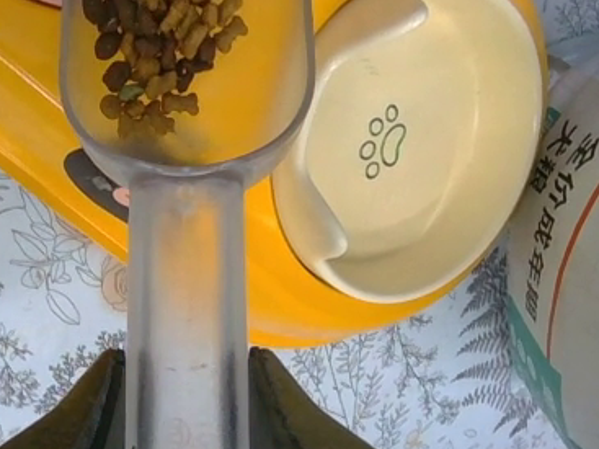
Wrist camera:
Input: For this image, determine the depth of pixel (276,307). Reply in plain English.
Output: In this image, the depth of pixel (276,307) is roughly 29.0 centimetres.
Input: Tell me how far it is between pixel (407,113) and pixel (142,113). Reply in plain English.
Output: The Euclidean distance from pixel (407,113) to pixel (142,113) measures 19.1 centimetres.
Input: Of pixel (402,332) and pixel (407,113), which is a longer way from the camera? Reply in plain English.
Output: As for pixel (402,332) and pixel (407,113), the farther away is pixel (402,332).
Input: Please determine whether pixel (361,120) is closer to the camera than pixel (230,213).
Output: No.
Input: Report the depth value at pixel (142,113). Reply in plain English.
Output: The estimated depth of pixel (142,113) from the camera is 13.8 centimetres.
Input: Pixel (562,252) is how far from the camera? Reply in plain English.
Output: From the viewpoint of this photo, pixel (562,252) is 31.2 centimetres away.
